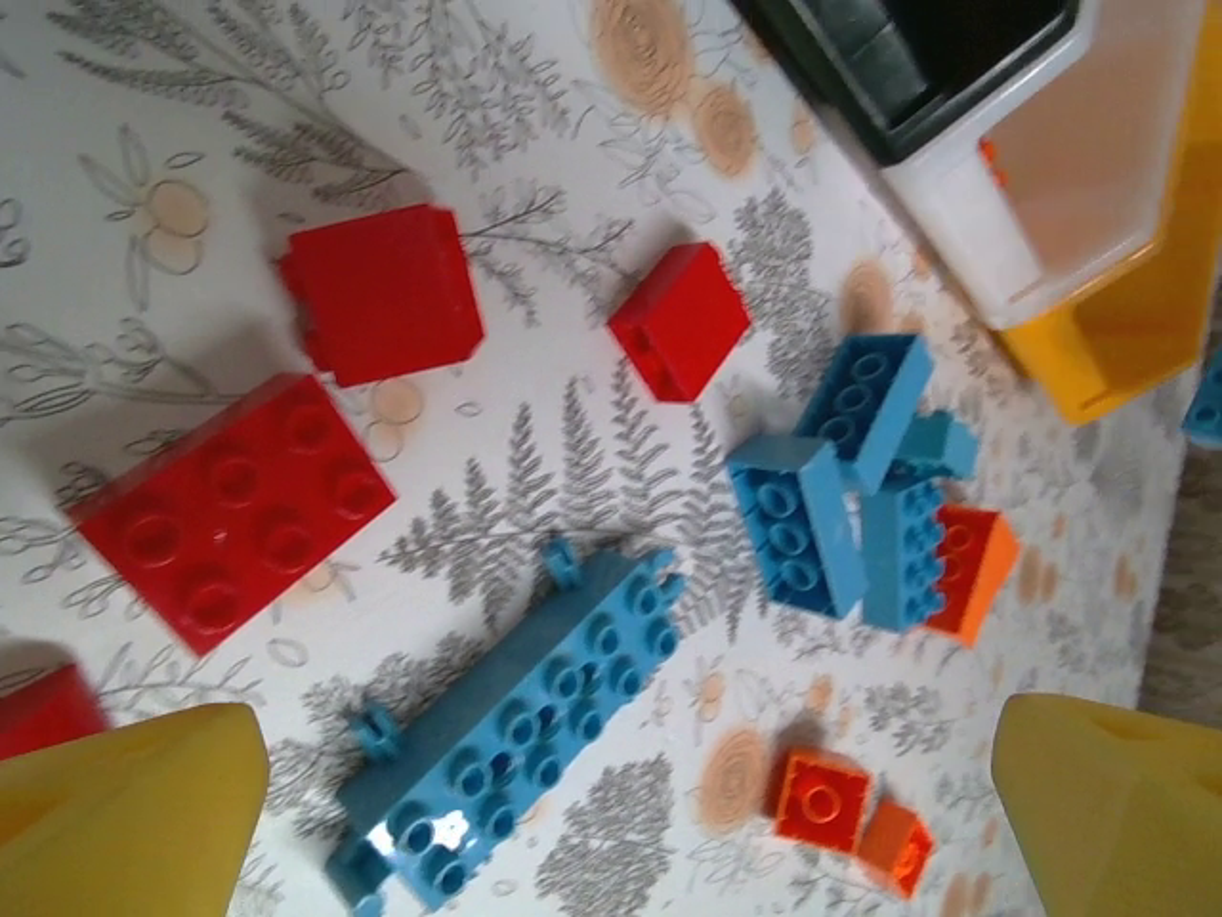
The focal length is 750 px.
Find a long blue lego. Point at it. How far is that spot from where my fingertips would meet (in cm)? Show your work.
Where the fingertips would meet: pixel (631, 732), depth ~ 9.4 cm
Long blue lego: pixel (787, 482), depth ~ 24.6 cm
Ahead = object depth - fingertip depth = 24.6 - 9.4 = 15.2 cm
Right of the fingertips ~ 5.4 cm
Down from the fingertips ~ -2.7 cm
Total distance = sqrt(ahead**2 + right**2 + down**2) = sqrt(15.2**2 + 5.4**2 + (-2.7)**2) = 16.4 cm
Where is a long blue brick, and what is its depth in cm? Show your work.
Pixel: (867, 396)
Edge pixels: (823, 378), (908, 423)
Apparent span = sqrt((908 - 823)**2 + (423 - 378)**2) = 96 px
Real span ~ 3.7 cm
Depth = focal length * real span / apparent span = 750 * 3.7 / 96 = 28.9 cm
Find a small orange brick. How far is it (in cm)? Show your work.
Pixel: (825, 788)
Edge pixels: (814, 845), (832, 755)
Apparent span = sqrt((832 - 814)**2 + (845 - 755)**2) = 92 px
Real span ~ 3.4 cm
Depth = focal length * real span / apparent span = 750 * 3.4 / 92 = 27.7 cm
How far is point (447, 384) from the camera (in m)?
0.183
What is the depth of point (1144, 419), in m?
0.622
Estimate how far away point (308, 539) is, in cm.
14.1
